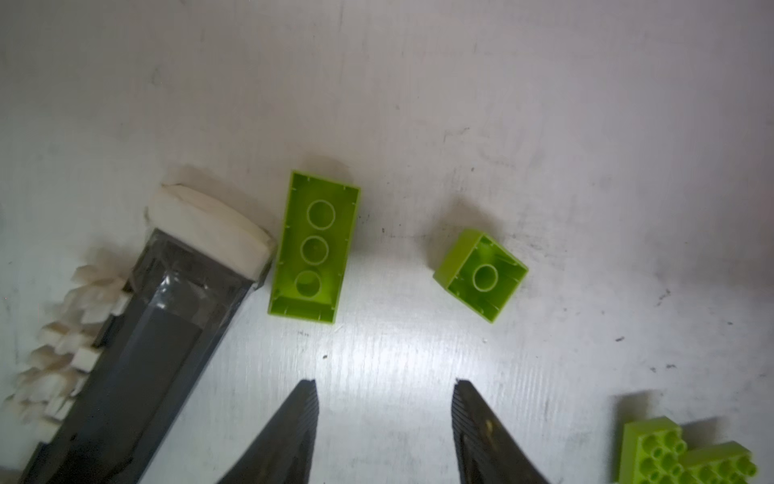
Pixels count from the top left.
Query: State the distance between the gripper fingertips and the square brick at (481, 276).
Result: 0.069 m.
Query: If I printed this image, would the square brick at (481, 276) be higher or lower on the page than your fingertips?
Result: Higher.
